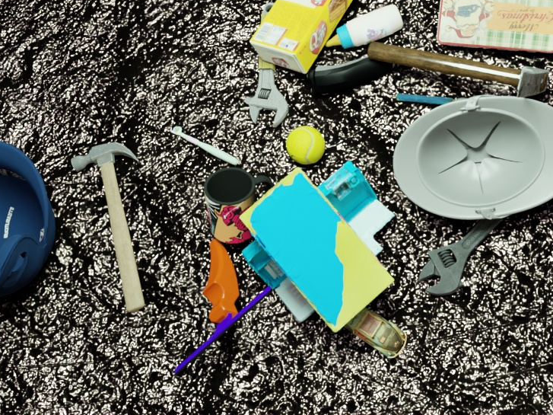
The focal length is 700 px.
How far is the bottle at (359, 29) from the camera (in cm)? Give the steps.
Edge pixels: (325, 45), (401, 15)
Physical size parallel to the image plane ≈ 14.9 cm
Apparent size = √((401 − 325)² + (45 − 15)²) = 82 px
Depth = focal length × physical size ÷ apparent size = 700 × 14.9 ÷ 82 = 127.2 cm
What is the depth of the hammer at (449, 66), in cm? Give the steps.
Edge pixels: (368, 56), (546, 85)
Physical size parallel to the image plane ≈ 29.1 cm
Apparent size = √((546 − 368)² + (85 − 56)²) = 180 px
Depth = focal length × physical size ÷ apparent size = 700 × 29.1 ÷ 180 = 113.2 cm
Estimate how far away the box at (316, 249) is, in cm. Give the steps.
Edge pixels: (265, 193), (365, 307)
Physical size parallel to the image plane ≈ 22.4 cm
Apparent size = √((365 − 265)² + (307 − 193)²) = 152 px
Depth = focal length × physical size ÷ apparent size = 700 × 22.4 ÷ 152 = 103.2 cm
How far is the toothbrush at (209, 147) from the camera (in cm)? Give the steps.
Edge pixels: (172, 128), (239, 164)
Physical size parallel to the image plane ≈ 13.9 cm
Apparent size = √((239 − 172)² + (164 − 128)²) = 76 px
Depth = focal length × physical size ÷ apparent size = 700 × 13.9 ÷ 76 = 128.0 cm
